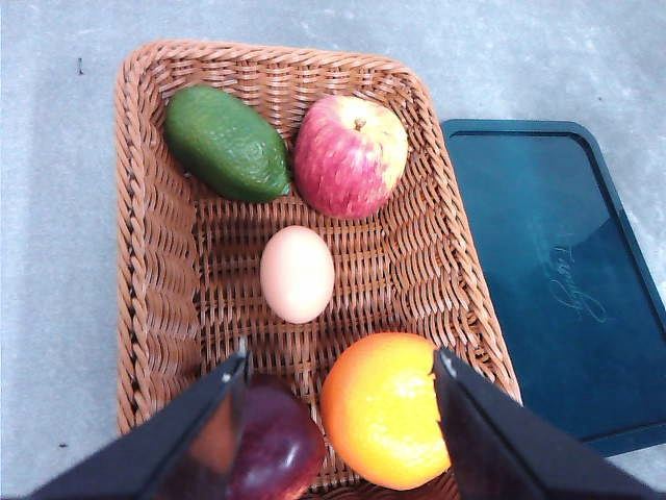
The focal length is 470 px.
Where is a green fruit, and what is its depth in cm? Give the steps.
Position in the image: (221, 140)
Opposite edges: (171, 100), (286, 192)
Size in pixels = √((286 - 171)² + (192 - 100)²) = 147 px
Actual size ≈ 8.5 cm
Depth = focal length × actual size / size in pixels = 470 × 8.5 / 147 = 27.2 cm
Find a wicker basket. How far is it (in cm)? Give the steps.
Position in the image: (408, 271)
Opposite edges: (301, 49), (319, 421)
Size in pixels = √((319 - 301)² + (421 - 49)²) = 372 px
Actual size ≈ 23.4 cm
Depth = focal length × actual size / size in pixels = 470 × 23.4 / 372 = 29.6 cm
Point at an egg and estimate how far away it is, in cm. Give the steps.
Position in the image: (297, 271)
Opposite edges: (297, 226), (297, 323)
Size in pixels = 323 - 226 = 97 px
Actual size ≈ 5.7 cm
Depth = focal length × actual size / size in pixels = 470 × 5.7 / 97 = 27.6 cm
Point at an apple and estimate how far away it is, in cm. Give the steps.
Position in the image: (350, 155)
Opposite edges: (330, 214), (367, 101)
Size in pixels = √((367 - 330)² + (214 - 101)²) = 119 px
Actual size ≈ 7.4 cm
Depth = focal length × actual size / size in pixels = 470 × 7.4 / 119 = 29.2 cm
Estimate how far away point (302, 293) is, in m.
0.262
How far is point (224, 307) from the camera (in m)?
0.286
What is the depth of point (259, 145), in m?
0.278
